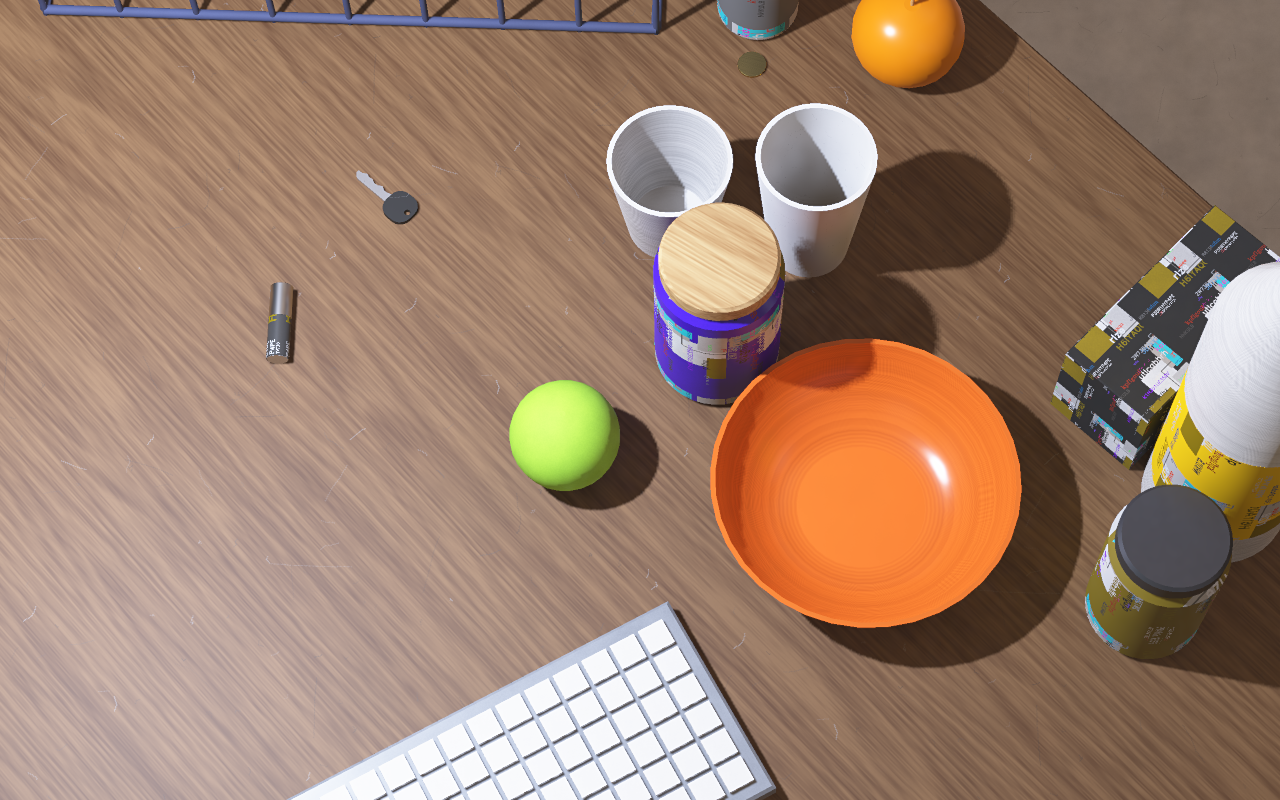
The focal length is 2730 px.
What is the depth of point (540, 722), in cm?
159.1
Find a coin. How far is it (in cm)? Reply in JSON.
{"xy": [752, 64], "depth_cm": 177.7}
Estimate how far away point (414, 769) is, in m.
1.580
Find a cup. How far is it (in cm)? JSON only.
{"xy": [814, 174], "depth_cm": 170.0}
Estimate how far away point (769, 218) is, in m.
1.661
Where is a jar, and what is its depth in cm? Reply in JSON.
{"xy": [1159, 571], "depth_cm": 151.1}
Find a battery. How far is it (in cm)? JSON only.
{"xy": [279, 323], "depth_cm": 169.4}
